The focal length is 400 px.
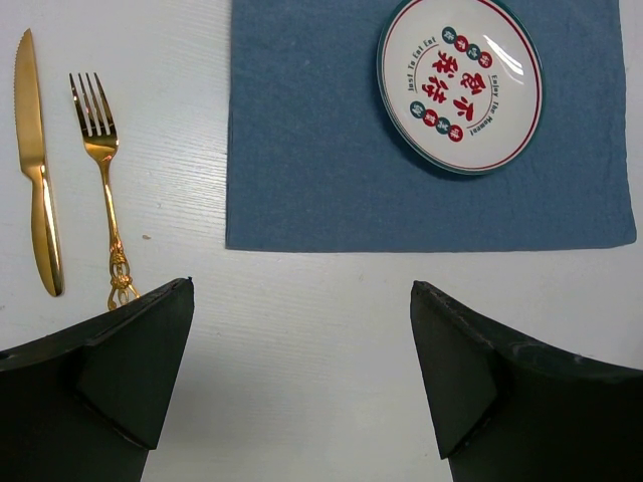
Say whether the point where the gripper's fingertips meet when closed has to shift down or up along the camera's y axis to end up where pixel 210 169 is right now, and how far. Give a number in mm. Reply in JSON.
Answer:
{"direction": "up", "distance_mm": 85}

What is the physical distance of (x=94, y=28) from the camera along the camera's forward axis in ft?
1.09

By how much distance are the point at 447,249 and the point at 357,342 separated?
0.14m

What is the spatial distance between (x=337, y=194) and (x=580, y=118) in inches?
12.73

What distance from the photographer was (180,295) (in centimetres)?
13.7

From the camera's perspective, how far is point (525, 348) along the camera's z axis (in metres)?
0.08

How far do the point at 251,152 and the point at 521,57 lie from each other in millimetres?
321

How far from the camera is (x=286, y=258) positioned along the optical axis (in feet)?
1.21

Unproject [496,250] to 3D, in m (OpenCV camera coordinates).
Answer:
(0.199, 0.006, 0.427)

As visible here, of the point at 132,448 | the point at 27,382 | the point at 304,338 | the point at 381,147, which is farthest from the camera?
the point at 381,147

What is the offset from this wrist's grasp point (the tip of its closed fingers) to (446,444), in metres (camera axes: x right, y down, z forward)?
(0.042, 0.039, -0.041)

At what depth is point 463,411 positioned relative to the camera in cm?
9.5

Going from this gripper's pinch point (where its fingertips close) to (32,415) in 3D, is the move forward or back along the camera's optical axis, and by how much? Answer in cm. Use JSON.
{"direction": "back", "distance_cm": 8.3}

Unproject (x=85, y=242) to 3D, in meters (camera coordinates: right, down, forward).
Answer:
(-0.189, -0.002, 0.324)

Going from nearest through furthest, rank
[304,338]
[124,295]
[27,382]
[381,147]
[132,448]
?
[27,382], [132,448], [124,295], [304,338], [381,147]

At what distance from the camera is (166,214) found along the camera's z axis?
34.2cm

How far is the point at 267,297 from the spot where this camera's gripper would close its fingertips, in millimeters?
218

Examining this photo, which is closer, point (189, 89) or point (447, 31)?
point (189, 89)

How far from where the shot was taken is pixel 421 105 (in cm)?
40.6

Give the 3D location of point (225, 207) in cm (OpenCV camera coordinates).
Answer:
(-8.0, -3.4, 35.6)

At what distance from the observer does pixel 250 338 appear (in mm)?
356

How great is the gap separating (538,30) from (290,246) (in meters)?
0.39

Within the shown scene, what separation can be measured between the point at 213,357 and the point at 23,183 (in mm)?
211

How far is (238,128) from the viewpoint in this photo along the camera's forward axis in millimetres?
359

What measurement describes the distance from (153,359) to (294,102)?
311 millimetres

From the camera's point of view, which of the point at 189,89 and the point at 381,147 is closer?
the point at 189,89

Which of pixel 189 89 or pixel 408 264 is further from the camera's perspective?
pixel 408 264
